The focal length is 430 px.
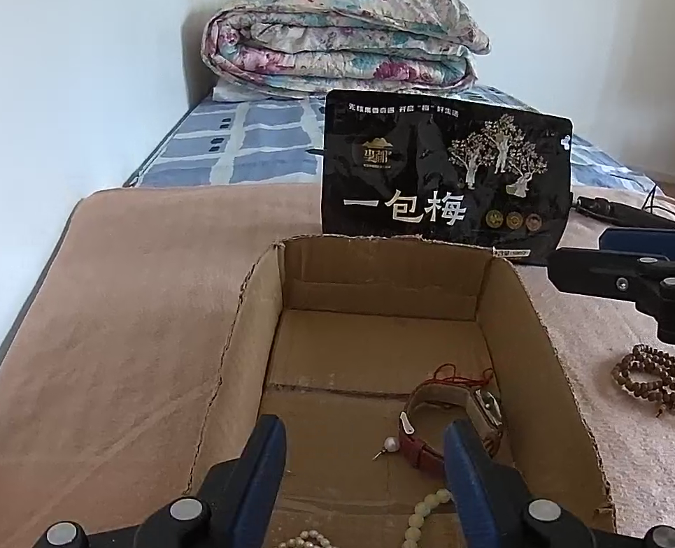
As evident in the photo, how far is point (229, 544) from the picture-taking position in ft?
0.209

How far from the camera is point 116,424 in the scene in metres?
0.235

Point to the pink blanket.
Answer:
(136,324)

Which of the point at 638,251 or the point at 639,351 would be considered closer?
the point at 638,251

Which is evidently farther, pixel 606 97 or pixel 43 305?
pixel 606 97

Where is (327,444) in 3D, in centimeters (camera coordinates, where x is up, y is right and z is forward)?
(-9.6, -0.7, 23.1)

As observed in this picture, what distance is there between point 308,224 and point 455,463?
37.0 centimetres

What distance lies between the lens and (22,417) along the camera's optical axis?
0.229m

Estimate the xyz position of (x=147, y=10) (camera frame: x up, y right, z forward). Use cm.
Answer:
(49.2, -35.0, 63.0)

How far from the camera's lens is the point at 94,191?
1.662 feet

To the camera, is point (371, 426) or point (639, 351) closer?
point (371, 426)

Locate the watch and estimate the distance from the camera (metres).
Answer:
(489, 408), 0.229 metres

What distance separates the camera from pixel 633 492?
194mm

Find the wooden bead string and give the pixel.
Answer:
[669, 383]

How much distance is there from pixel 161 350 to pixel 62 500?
0.132 metres

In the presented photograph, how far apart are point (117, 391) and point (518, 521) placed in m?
0.267

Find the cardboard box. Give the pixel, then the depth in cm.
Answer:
(248, 324), 24.5 cm

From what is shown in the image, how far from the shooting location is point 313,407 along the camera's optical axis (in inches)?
9.92

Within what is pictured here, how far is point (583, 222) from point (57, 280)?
0.614 m

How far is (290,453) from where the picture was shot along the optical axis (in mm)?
225

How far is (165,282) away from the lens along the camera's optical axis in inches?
14.21
